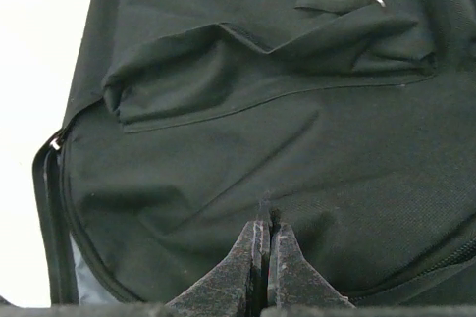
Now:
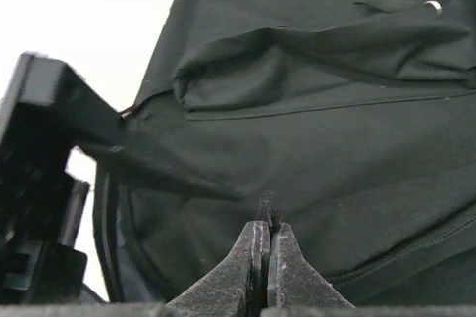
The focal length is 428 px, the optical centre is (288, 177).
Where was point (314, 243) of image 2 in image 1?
hidden
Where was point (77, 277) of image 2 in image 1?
out of view
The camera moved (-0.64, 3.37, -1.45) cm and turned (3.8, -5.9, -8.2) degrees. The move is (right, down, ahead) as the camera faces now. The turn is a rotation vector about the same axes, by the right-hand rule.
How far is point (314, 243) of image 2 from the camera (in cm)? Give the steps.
Same point in image 1: hidden, so can't triangulate
Depth ≈ 27.3 cm
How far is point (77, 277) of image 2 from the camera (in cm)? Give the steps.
Same point in image 1: out of view, so can't triangulate
Depth ≈ 21.6 cm
